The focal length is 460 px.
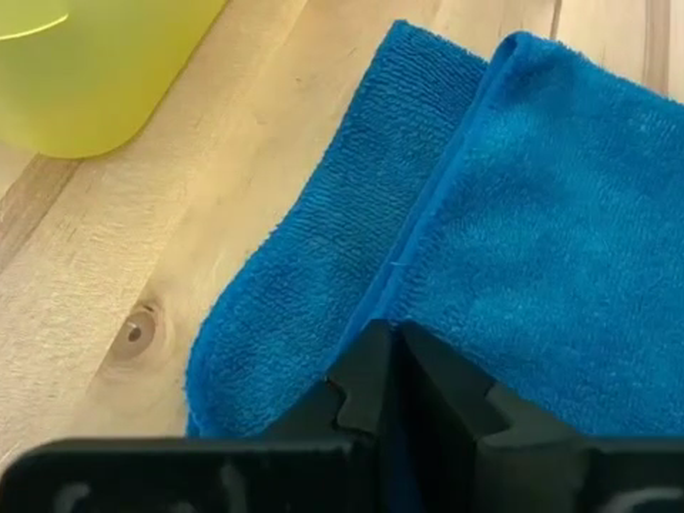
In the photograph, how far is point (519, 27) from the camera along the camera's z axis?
0.436 feet

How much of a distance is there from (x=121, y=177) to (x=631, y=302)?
12.0cm

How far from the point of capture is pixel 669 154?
120mm

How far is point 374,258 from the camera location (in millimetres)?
105

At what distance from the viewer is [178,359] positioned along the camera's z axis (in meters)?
0.090

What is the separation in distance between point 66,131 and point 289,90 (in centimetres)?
5.2

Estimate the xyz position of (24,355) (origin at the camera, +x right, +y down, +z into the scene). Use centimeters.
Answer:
(-6.0, 1.9, 8.7)

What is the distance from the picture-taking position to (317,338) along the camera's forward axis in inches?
3.86

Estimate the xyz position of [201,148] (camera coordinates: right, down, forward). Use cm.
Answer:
(-3.2, -2.5, 10.7)

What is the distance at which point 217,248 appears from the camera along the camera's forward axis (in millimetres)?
99

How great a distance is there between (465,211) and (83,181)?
8.6cm

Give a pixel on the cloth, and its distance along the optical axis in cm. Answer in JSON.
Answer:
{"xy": [371, 254], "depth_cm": 10.6}

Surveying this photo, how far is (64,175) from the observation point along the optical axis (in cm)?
10.1

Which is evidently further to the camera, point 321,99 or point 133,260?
point 321,99

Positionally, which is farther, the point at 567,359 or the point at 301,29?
the point at 301,29

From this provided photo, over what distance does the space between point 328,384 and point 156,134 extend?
72 mm

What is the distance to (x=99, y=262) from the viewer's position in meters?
0.095
